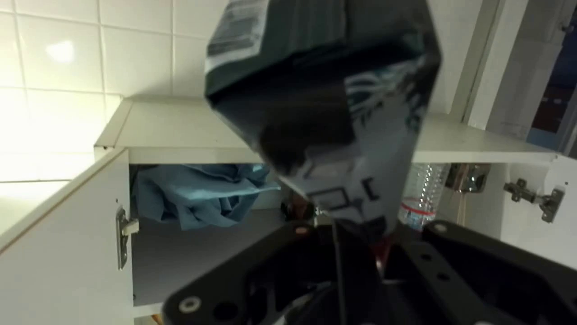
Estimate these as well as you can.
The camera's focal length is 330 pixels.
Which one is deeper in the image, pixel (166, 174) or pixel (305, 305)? pixel (166, 174)
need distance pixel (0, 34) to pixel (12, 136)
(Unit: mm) around 159 millimetres
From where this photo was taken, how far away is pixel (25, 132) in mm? around 547 millimetres
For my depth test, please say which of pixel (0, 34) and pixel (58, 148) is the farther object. pixel (58, 148)
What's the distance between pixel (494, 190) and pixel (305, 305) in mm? around 758 millimetres
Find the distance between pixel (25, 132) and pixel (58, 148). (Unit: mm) around 51 millimetres
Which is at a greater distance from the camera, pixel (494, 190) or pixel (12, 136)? pixel (494, 190)
